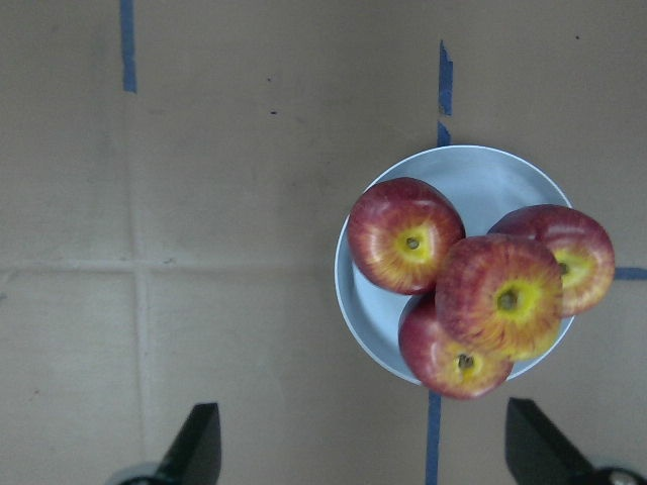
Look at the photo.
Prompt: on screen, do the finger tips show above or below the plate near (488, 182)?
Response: below

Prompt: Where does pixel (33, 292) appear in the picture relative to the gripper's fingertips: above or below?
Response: above

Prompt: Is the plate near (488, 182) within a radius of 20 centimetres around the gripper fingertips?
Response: no

